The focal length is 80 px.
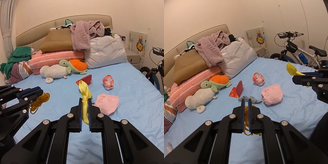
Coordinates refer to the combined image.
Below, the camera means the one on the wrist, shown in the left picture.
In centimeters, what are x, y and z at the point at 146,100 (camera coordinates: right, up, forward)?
(40.7, -12.2, 35.5)

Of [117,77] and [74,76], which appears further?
[74,76]

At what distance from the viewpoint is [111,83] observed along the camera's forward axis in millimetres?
476

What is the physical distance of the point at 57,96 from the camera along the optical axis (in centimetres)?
49.3

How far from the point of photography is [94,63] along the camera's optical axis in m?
0.69

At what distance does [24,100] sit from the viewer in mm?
112

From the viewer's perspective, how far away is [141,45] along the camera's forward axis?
36.65 inches

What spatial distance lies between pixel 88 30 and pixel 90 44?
5.85 inches

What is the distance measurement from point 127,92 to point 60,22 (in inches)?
47.56

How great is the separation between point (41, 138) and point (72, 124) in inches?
1.27

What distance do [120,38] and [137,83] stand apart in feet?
1.79

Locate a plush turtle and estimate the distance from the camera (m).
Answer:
[74,66], 0.647 m

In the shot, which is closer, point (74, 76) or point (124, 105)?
point (124, 105)

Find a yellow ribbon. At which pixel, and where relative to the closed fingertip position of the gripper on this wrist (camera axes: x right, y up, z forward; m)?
[85,93], offset (-0.001, 0.019, -0.021)

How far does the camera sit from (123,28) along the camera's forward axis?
1.03 m

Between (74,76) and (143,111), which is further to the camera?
(74,76)

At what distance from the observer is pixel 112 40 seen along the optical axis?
632 millimetres

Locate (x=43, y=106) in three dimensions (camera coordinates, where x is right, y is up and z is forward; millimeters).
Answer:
(-248, -155, 434)

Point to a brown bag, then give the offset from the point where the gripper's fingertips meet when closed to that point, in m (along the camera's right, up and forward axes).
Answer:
(57, 41), offset (-0.251, 0.426, 0.530)

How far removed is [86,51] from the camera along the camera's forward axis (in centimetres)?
67.9
